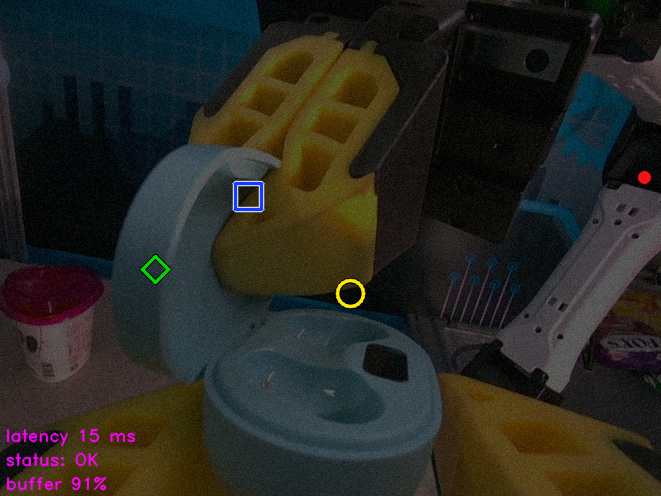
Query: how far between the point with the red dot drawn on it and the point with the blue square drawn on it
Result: 0.407m
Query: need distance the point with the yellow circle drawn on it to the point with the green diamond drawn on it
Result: 0.664m
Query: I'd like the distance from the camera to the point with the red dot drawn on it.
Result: 0.357m
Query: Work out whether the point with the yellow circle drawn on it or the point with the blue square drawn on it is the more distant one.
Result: the point with the yellow circle drawn on it
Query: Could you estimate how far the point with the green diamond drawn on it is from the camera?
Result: 0.061m
